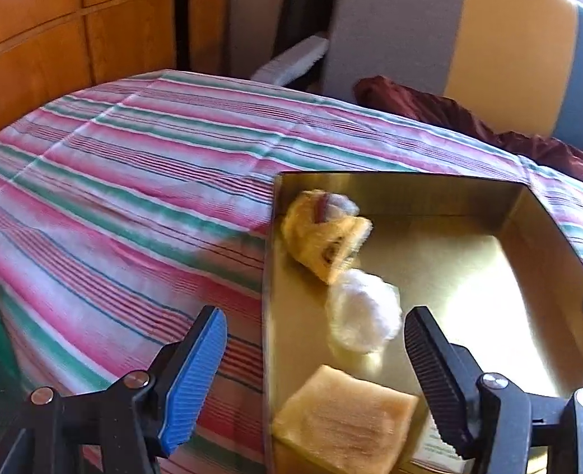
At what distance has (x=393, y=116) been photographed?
506mm

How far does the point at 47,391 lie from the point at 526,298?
345mm

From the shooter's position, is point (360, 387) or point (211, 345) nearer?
point (211, 345)

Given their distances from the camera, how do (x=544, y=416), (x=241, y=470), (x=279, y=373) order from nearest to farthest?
(x=544, y=416)
(x=241, y=470)
(x=279, y=373)

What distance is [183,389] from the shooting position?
3.25 inches

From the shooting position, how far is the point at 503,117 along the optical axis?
0.838 m

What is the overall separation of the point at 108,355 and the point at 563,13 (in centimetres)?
125.7

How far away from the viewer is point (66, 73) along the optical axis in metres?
0.618

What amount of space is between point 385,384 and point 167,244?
219 millimetres

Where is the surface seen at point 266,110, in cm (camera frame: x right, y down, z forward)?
(-3.9, -19.3, 50.1)

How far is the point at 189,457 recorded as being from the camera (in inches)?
6.94

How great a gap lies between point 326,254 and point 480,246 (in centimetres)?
17.0

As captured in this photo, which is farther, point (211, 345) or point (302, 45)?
point (302, 45)

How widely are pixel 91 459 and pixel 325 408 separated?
0.532ft

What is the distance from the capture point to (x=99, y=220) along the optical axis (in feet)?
1.056

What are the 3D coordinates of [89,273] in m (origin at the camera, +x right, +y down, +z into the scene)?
(-0.183, 0.035, 0.272)

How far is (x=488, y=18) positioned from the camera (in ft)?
2.344

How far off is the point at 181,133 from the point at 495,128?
0.889 m

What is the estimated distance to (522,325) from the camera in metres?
0.245

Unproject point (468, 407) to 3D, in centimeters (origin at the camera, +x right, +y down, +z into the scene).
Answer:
(4.1, 4.1, 6.7)

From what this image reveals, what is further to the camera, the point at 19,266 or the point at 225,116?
the point at 225,116

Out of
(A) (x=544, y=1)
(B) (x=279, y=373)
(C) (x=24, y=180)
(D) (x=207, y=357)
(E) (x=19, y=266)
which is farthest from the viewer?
(A) (x=544, y=1)

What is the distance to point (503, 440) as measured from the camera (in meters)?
0.053
